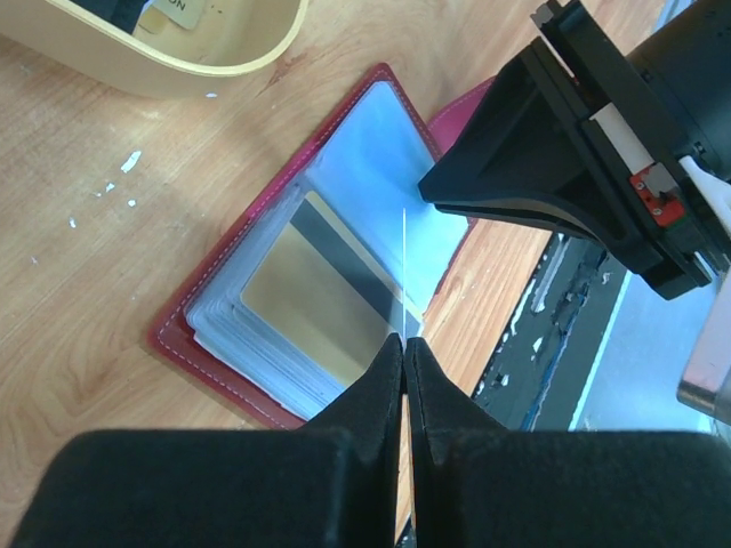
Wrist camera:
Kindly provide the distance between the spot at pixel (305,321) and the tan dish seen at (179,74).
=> About 9.2 cm, straight-line.
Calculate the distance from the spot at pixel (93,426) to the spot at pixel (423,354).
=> Straight line: 11.3 cm.
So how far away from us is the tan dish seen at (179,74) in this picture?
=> The depth is 13.7 cm.
